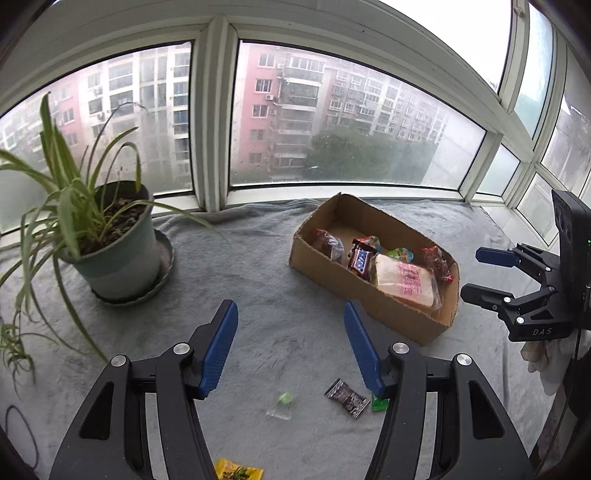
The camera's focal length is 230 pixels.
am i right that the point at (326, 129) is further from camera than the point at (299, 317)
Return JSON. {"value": true}
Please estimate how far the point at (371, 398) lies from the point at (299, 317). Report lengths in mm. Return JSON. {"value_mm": 144}
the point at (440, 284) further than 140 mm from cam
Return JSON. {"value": true}
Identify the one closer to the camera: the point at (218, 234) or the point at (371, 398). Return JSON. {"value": "point at (371, 398)"}
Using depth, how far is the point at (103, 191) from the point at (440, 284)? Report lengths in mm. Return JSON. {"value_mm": 539}
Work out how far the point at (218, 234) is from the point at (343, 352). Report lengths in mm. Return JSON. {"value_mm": 268}
